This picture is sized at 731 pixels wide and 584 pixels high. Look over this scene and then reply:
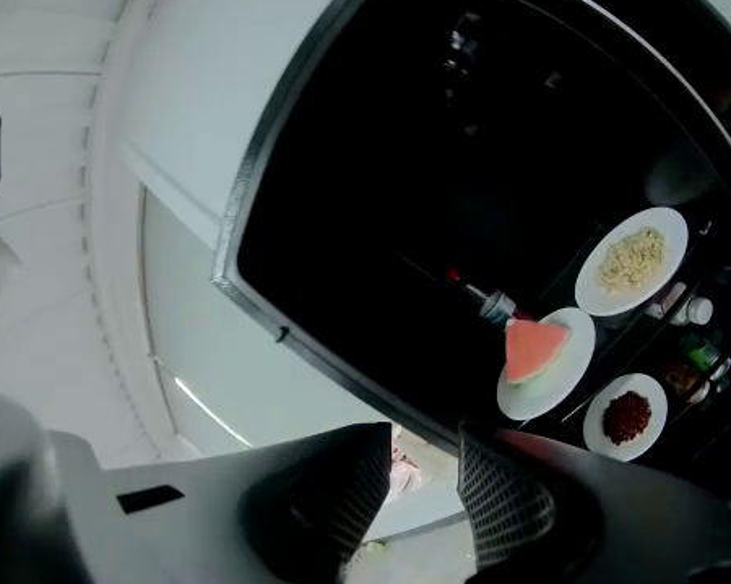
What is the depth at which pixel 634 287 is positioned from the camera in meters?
0.144

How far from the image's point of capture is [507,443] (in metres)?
0.069

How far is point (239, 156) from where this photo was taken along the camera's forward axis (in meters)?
0.663

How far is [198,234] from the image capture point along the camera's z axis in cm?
83.6

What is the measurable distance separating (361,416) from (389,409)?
34.44 inches

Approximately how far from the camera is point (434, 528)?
2.988 ft

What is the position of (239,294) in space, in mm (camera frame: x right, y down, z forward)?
(-131, 2, 251)

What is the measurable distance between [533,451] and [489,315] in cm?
37.0

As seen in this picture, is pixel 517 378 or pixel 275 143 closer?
pixel 275 143

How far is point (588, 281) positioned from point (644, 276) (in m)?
0.086

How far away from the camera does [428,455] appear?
69.7 centimetres

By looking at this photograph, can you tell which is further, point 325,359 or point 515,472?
point 325,359

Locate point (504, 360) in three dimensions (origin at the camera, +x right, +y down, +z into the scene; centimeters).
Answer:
(22.3, 11.3, 34.6)

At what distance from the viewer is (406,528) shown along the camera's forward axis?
1036 millimetres

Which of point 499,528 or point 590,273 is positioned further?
point 590,273

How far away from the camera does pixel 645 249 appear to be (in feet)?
0.474

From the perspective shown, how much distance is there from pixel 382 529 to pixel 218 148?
6.587 feet

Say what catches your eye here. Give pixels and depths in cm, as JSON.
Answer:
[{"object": "yellow food", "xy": [632, 261], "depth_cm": 15.4}, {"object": "watermelon plate", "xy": [551, 369], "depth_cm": 20.6}]
